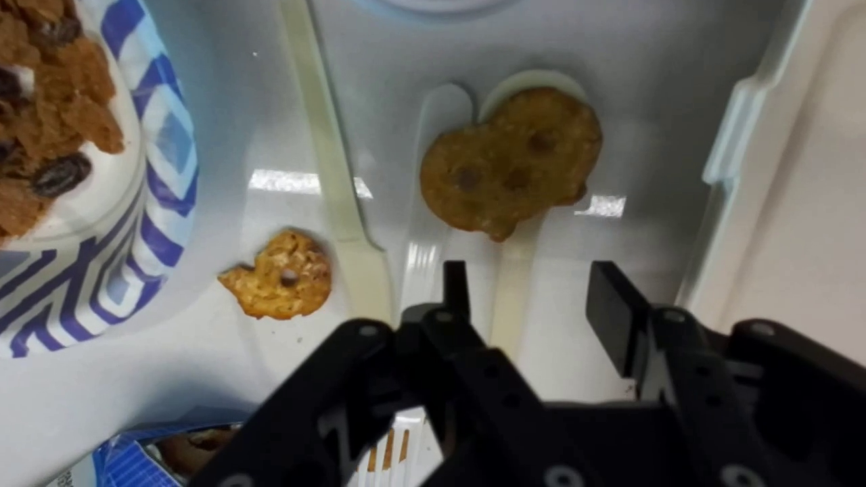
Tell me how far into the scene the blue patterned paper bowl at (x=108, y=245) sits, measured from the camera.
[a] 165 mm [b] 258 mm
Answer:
a
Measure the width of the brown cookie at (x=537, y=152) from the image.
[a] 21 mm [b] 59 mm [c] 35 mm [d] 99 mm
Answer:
c
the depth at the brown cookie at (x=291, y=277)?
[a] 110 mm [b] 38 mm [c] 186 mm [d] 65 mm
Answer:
c
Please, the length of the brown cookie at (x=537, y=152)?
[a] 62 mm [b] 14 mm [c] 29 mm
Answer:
a
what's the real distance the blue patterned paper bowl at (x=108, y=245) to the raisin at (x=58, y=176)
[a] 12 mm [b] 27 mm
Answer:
b
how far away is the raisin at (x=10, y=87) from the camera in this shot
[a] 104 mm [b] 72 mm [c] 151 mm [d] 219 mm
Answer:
c
